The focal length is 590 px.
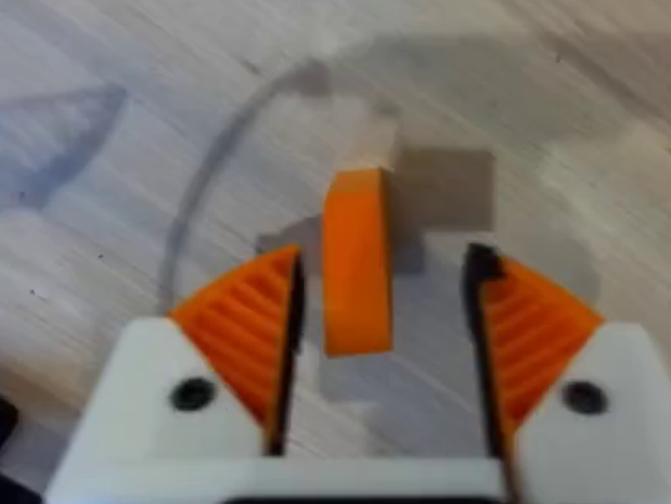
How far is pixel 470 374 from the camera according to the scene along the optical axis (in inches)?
10.49

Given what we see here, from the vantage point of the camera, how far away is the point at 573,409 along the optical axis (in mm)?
137

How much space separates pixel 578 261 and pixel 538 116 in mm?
65

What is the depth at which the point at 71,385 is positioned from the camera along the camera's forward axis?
28.6cm

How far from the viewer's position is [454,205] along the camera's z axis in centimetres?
24.3

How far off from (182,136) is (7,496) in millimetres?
201

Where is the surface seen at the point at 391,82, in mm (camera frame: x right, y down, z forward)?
(22, -67, 230)

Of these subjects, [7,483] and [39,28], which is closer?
[39,28]

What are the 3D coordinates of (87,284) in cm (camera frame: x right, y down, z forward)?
(-10.9, 1.4, 26.9)

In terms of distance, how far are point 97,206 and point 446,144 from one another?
149 mm

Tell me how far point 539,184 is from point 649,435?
13.1 centimetres

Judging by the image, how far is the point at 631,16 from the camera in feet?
0.705

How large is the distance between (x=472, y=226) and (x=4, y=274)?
0.206 m

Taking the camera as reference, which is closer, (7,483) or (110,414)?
(110,414)

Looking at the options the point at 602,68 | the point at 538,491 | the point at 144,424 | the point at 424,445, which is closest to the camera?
the point at 538,491

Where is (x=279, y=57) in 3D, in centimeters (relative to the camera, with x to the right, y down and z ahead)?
(-2.2, -7.7, 23.1)

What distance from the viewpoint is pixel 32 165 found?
0.254 m

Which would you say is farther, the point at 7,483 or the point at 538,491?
the point at 7,483

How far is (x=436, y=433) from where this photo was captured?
27.7cm

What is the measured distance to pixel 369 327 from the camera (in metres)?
0.185

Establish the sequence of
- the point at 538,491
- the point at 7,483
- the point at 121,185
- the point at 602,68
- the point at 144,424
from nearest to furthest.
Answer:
the point at 538,491, the point at 144,424, the point at 602,68, the point at 121,185, the point at 7,483

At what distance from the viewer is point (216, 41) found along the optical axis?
0.232m

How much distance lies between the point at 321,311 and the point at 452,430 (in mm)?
85
